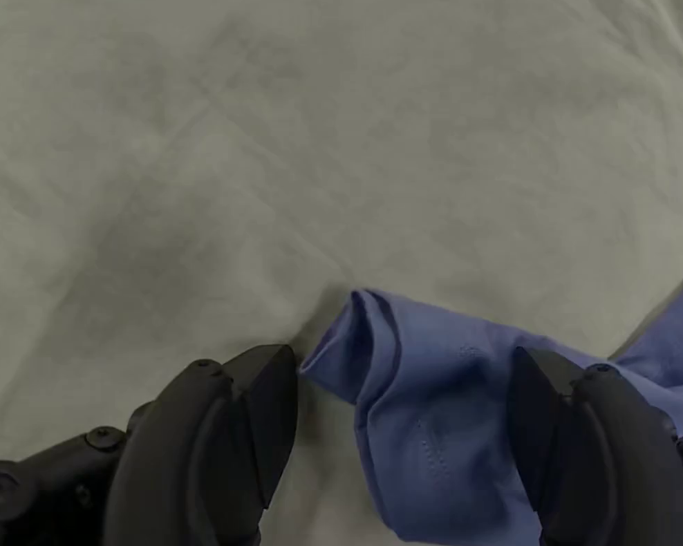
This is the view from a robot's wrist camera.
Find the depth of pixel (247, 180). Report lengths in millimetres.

approx. 115 mm

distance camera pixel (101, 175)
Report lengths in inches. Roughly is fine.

approx. 5 in

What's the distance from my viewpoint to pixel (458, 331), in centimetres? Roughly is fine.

approx. 11 cm

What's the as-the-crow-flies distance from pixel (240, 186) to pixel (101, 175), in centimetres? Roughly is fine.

approx. 5 cm

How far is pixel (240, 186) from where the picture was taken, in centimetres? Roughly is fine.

approx. 11 cm

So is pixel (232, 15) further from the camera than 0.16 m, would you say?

no

